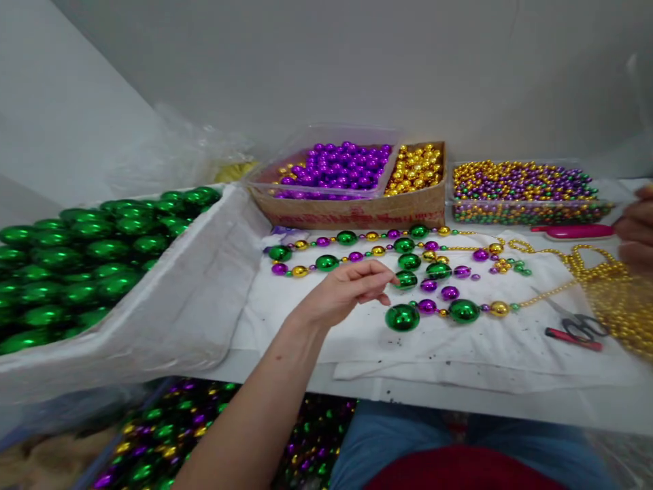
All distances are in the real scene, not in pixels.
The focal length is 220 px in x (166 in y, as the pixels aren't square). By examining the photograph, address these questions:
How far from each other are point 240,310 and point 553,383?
604 mm

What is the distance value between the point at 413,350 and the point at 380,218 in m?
0.41

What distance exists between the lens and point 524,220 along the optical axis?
492 mm

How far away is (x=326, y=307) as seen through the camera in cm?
24.7

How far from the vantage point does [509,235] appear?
48.5 centimetres

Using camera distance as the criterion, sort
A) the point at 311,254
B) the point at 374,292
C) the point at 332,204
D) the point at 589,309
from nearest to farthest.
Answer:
the point at 374,292, the point at 589,309, the point at 332,204, the point at 311,254

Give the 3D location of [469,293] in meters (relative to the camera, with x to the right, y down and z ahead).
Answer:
(0.299, 0.140, 0.403)

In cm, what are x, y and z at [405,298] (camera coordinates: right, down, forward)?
(16.7, 15.4, 44.7)

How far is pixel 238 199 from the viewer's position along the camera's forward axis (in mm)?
675

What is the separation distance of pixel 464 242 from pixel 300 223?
0.49 meters

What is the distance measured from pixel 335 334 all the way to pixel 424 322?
178 millimetres

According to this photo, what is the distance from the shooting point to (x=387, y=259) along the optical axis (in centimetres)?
53.6

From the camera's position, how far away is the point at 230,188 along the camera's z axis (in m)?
0.68

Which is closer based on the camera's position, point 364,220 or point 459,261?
point 459,261

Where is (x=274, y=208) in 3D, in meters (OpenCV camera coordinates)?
(-0.137, -0.136, 0.687)

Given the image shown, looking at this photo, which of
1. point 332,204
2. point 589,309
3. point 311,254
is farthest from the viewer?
point 311,254

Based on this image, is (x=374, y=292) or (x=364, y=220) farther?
(x=364, y=220)

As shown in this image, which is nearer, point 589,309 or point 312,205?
point 589,309

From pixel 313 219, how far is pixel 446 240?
38.8 centimetres

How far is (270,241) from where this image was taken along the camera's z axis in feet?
2.28

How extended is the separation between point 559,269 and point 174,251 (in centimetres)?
75.6

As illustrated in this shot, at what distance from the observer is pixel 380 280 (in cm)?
23.8

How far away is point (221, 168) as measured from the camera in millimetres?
855
